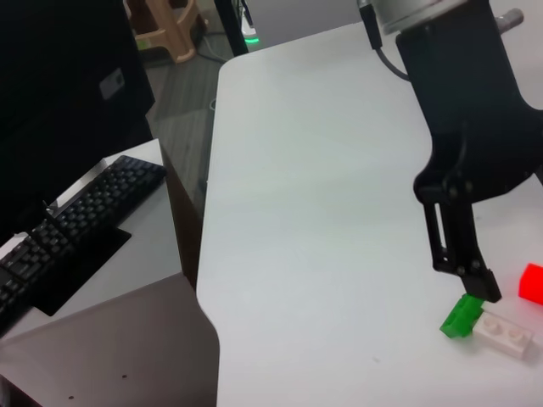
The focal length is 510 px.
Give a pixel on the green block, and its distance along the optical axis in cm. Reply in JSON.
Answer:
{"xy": [458, 318], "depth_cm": 32.5}

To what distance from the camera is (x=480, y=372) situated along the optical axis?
1.028 ft

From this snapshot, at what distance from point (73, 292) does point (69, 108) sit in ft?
0.86

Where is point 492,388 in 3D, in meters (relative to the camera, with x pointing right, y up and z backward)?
(0.127, -0.107, -0.305)

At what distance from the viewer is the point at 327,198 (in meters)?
0.45

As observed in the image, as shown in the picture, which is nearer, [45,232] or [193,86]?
[45,232]

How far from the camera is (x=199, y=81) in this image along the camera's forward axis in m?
2.18

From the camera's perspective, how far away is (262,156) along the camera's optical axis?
0.52 m

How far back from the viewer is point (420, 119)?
49.0cm

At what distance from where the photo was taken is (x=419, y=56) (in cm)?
22.7

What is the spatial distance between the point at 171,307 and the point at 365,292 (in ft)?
1.53

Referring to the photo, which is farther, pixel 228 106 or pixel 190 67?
pixel 190 67

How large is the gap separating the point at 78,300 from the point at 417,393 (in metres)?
0.56

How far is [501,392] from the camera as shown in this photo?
0.30m

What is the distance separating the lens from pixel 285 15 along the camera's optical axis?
734 mm

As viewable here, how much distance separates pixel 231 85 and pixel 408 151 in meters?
0.26

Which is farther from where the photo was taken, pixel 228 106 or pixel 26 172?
pixel 26 172

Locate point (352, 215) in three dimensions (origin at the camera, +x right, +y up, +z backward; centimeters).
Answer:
(6.4, -0.8, -43.0)
